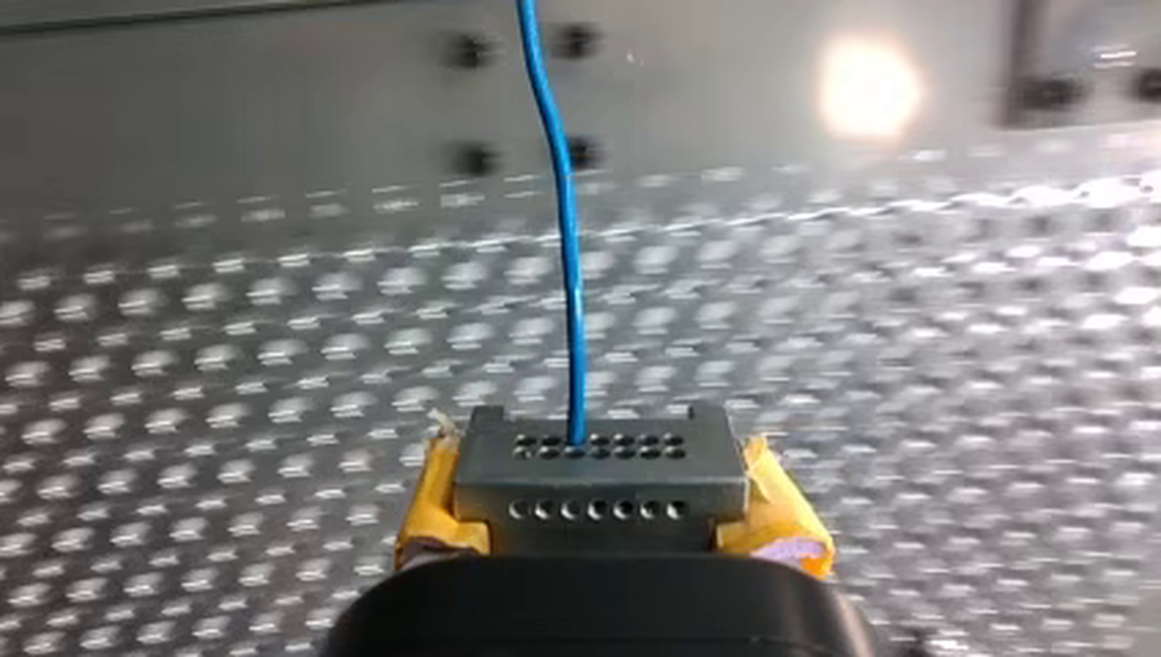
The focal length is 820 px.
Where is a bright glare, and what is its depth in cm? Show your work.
Position in the image: (872, 88)
Opposite edges: (822, 88), (921, 88)
Apparent size = 921 - 822 = 99 px
Actual size ≈ 2.9 cm
Distance from the camera = focal length · actual size / apparent size = 820 · 2.9 / 99 = 24.0 cm
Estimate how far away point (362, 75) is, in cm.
23.8
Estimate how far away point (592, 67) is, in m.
0.239
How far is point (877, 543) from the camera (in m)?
0.296
